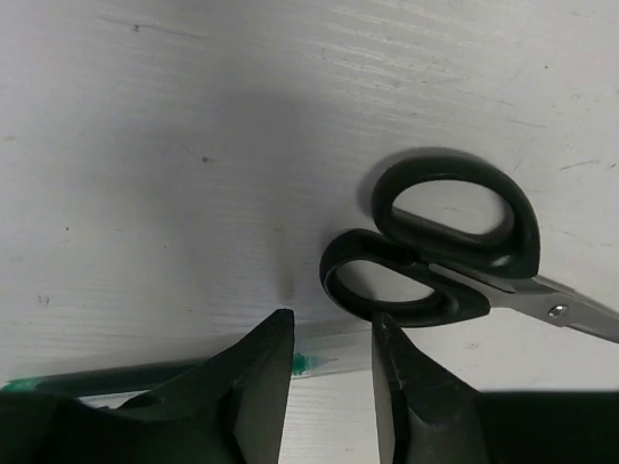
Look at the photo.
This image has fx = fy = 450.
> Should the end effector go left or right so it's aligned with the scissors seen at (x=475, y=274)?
Right.
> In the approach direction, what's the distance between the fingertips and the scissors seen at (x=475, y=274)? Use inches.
~0.3 in.
